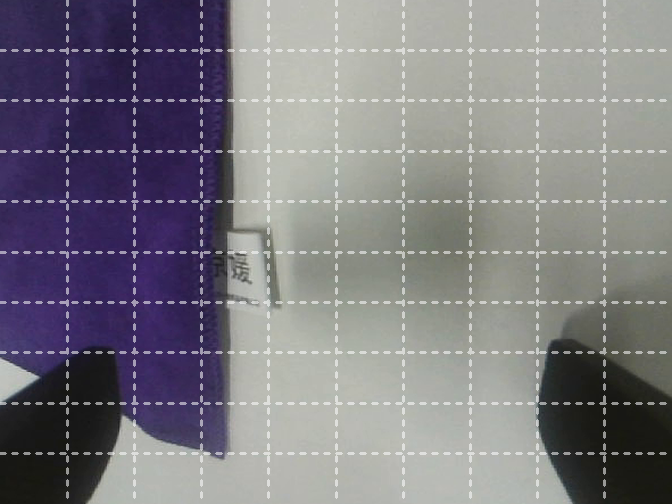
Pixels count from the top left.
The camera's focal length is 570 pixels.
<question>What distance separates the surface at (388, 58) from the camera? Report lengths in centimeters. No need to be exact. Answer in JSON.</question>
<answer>{"result_cm": 12}</answer>
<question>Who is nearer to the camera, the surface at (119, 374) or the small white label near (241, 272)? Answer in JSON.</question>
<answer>{"result": "small white label near (241, 272)"}</answer>
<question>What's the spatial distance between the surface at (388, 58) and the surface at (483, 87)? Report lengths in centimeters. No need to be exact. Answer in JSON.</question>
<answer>{"result_cm": 2}</answer>
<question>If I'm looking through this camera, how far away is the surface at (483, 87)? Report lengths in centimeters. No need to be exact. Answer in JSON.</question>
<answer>{"result_cm": 11}</answer>
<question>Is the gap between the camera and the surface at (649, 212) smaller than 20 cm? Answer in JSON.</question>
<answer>{"result": true}</answer>
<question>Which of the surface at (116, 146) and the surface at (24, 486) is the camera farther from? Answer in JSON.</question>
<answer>{"result": "surface at (116, 146)"}</answer>
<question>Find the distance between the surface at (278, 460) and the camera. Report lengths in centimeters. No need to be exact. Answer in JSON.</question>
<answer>{"result_cm": 17}</answer>
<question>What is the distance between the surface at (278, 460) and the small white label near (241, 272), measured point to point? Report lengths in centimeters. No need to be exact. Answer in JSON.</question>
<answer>{"result_cm": 6}</answer>
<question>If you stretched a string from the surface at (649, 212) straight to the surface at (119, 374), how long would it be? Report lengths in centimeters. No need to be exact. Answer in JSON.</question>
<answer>{"result_cm": 16}</answer>
